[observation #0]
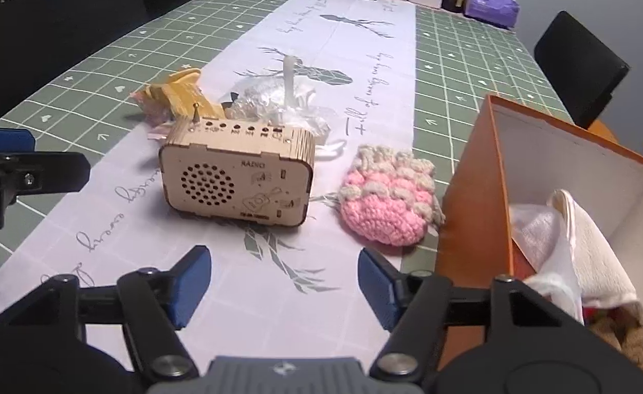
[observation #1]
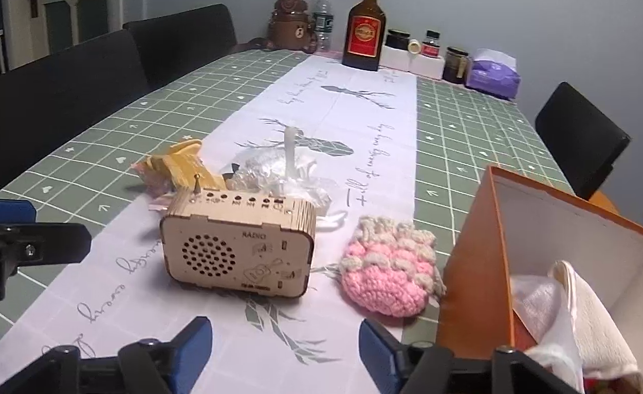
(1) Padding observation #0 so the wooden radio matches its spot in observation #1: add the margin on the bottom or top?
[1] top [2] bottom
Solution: 1
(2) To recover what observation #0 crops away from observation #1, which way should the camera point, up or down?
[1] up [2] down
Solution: 1
